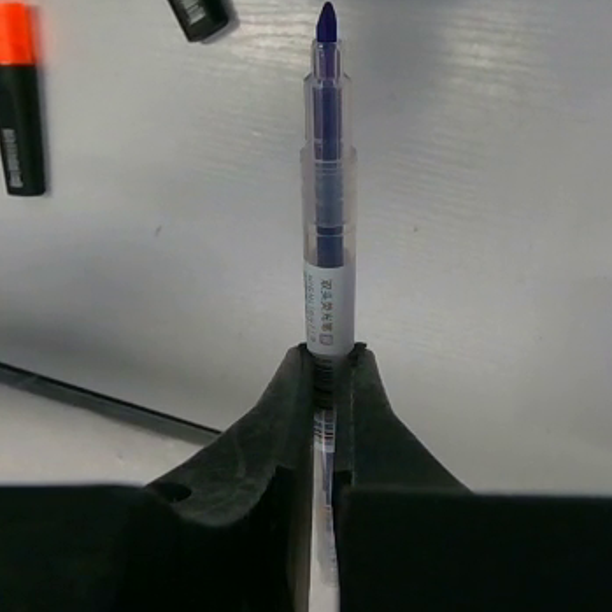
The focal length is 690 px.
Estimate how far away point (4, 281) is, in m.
0.428
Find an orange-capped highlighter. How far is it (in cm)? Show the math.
Location: (11, 35)
Opposite edges: (6, 2), (25, 195)
Apparent span = √((25 − 6)² + (195 − 2)²) = 194 px
Actual span ≈ 10.4 cm
Depth = focal length × actual span ÷ apparent span = 690 × 10.4 ÷ 194 = 37.0 cm
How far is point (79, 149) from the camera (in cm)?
38.5
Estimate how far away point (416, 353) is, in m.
0.342
